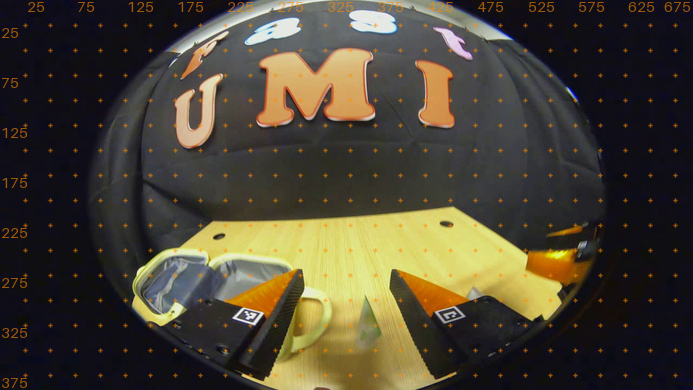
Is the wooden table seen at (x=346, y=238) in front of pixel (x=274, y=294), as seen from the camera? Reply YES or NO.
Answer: NO.
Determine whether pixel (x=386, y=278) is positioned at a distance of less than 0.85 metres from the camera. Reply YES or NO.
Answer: YES.
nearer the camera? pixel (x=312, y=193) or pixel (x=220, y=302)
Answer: Pixel (x=220, y=302).
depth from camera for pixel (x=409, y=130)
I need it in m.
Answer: 0.537 metres.
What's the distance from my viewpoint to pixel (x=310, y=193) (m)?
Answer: 0.626 metres.
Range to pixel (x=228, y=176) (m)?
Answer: 0.554 metres.
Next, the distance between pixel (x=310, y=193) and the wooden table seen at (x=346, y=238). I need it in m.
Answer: 0.227 metres.
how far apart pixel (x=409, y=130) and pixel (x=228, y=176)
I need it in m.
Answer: 0.696 metres.
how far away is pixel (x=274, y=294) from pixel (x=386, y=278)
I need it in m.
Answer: 0.331 metres.
